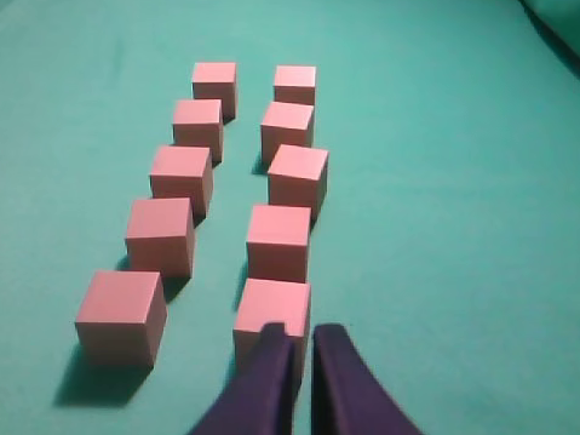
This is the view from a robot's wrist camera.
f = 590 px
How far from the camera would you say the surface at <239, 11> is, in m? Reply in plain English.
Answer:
The surface at <239, 11> appears at a camera distance of 0.585 metres.
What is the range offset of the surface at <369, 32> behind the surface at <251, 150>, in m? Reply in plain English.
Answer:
From the viewpoint, the surface at <369, 32> is farther than the surface at <251, 150> by approximately 0.161 metres.
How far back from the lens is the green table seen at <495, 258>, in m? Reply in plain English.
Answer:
The image puts the green table seen at <495, 258> at a depth of 0.318 metres.
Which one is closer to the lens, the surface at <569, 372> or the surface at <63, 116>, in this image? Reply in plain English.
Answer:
Between the surface at <569, 372> and the surface at <63, 116>, the one closer to the camera is the surface at <569, 372>.
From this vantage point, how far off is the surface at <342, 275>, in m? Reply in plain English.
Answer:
The camera sees the surface at <342, 275> at a depth of 0.302 metres.
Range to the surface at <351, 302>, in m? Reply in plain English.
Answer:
Measured from the camera, the surface at <351, 302> is 0.288 metres away.
